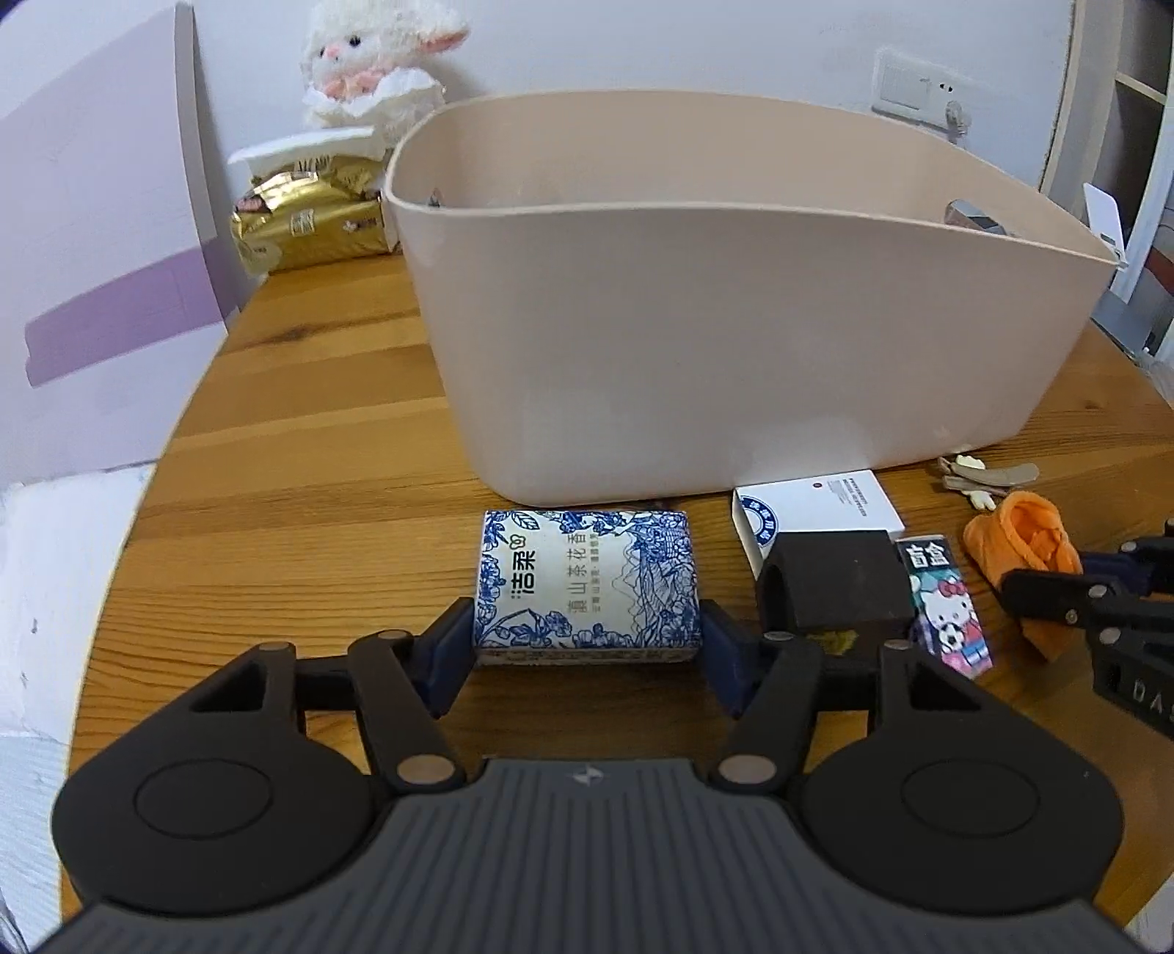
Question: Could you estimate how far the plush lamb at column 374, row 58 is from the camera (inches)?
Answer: 13.2

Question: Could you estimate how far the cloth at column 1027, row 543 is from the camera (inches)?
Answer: 6.2

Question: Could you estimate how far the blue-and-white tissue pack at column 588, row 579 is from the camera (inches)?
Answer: 5.7

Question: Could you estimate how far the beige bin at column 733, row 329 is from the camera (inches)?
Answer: 5.3

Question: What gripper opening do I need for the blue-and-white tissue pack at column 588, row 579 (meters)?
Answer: 0.059

